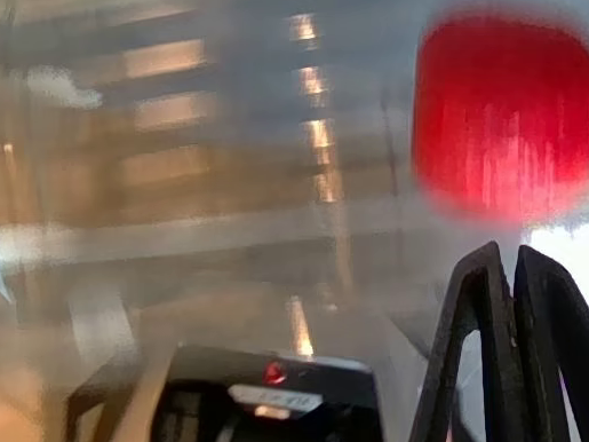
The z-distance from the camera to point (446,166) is 0.253 metres.
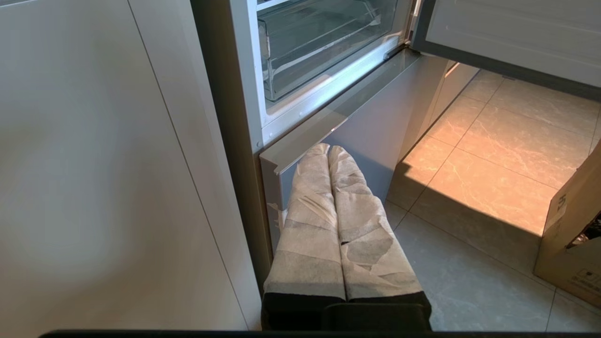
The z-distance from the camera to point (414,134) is 1.414 metres.
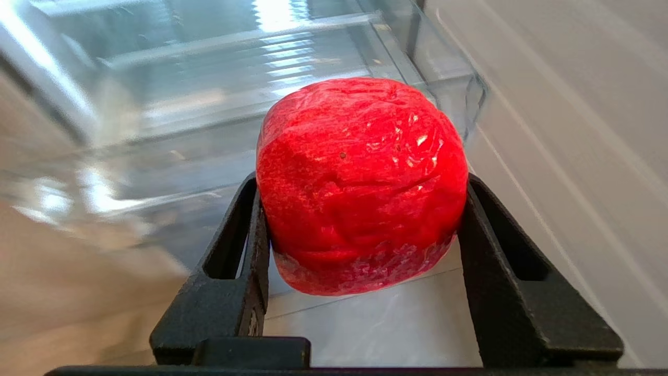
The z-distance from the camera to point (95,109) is 0.533 metres.
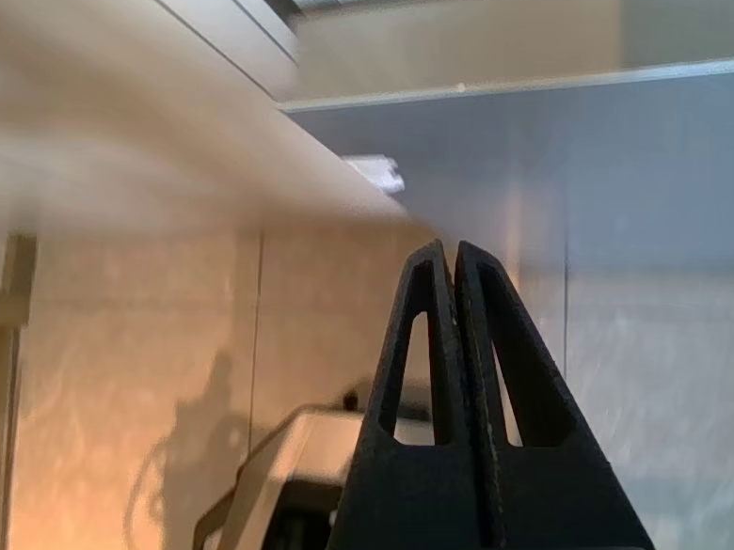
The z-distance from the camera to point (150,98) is 0.562 metres.
